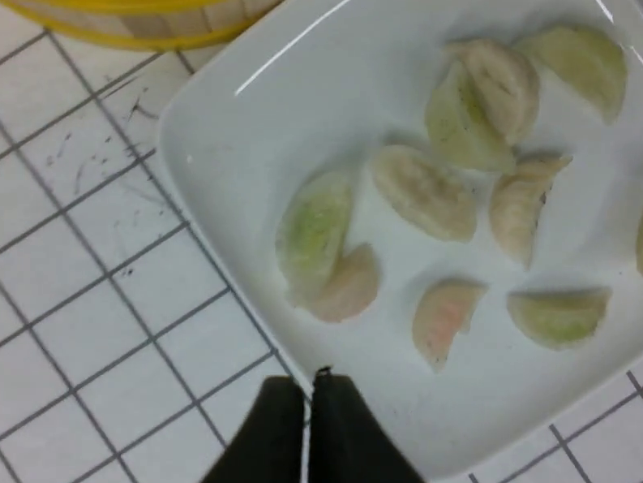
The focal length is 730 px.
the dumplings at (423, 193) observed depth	34.9 cm.
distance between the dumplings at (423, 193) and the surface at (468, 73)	6.1 cm.
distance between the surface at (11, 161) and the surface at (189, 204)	9.5 cm.
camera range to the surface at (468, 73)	35.3 cm.
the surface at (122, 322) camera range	36.1 cm.
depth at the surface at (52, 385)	35.9 cm.
